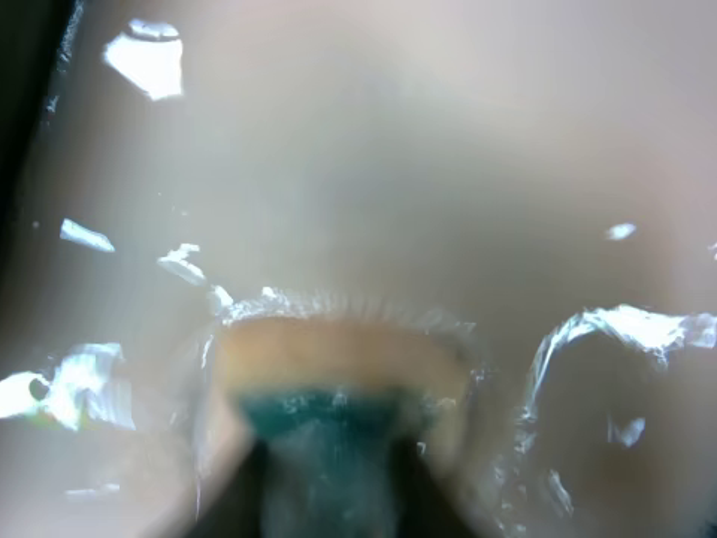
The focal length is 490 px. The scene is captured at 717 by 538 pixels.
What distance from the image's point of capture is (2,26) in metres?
0.08

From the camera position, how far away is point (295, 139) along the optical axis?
9.8 centimetres

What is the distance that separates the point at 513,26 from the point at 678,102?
0.131ft

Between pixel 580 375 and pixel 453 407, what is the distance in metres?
0.03

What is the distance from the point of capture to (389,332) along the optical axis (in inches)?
4.06

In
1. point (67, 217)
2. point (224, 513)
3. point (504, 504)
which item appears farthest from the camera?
point (504, 504)

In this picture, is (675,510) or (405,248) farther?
(675,510)

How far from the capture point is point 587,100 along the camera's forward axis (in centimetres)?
10.3

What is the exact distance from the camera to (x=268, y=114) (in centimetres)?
9.6

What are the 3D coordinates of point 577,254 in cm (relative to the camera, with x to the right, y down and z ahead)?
(4.8, -0.3, 10.9)

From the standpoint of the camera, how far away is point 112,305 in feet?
0.33

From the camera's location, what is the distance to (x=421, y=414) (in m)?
0.10

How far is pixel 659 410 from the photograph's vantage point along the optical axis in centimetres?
11.9

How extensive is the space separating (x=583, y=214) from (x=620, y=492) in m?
0.07

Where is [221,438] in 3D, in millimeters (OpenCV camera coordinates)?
(-29, 36, 101)

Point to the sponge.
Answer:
(333, 411)

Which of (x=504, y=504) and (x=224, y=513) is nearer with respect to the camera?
(x=224, y=513)

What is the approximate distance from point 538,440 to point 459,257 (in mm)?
49
